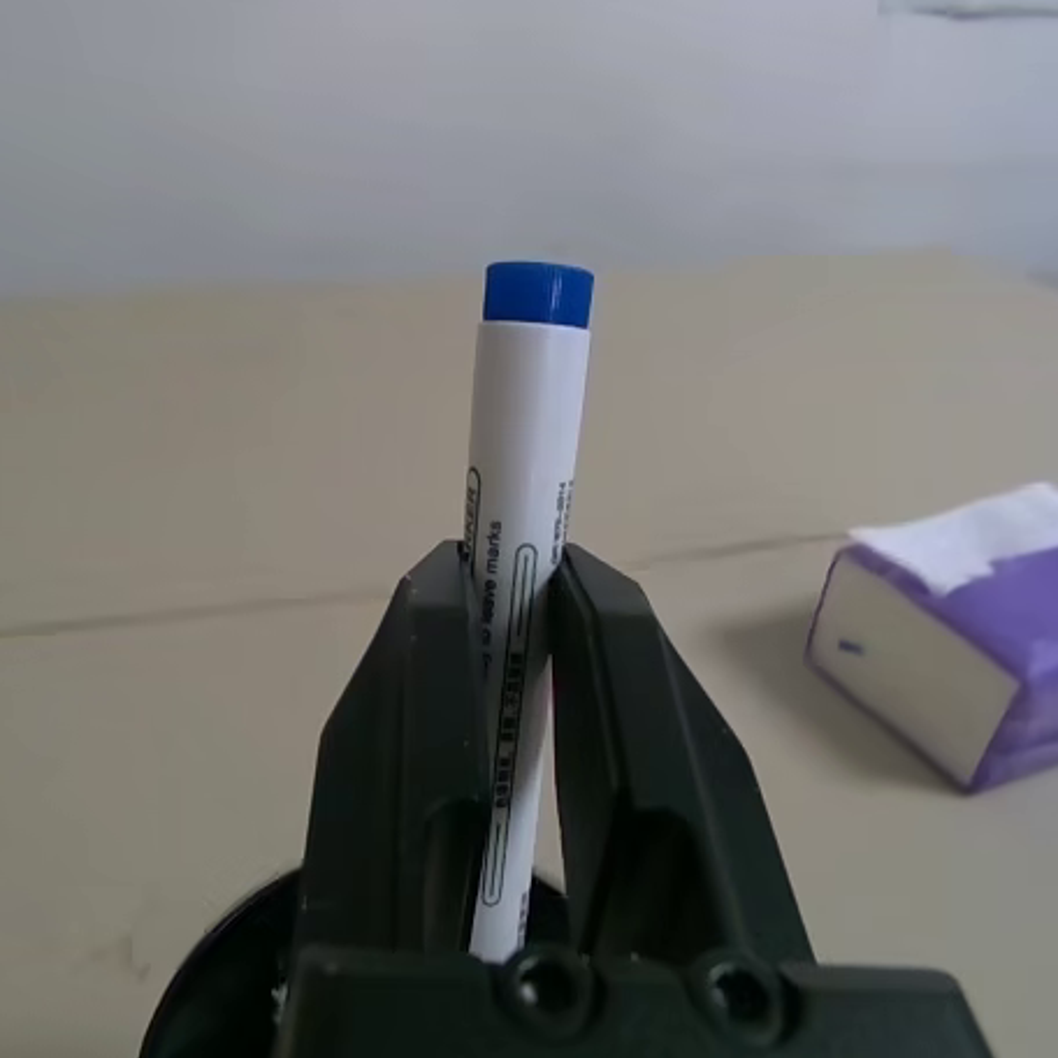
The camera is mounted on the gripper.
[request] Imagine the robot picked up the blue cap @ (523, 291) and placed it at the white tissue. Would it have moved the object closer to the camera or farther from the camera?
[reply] Farther
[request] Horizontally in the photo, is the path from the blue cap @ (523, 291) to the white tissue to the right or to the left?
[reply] Right
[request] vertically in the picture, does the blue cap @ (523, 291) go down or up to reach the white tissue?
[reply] Down
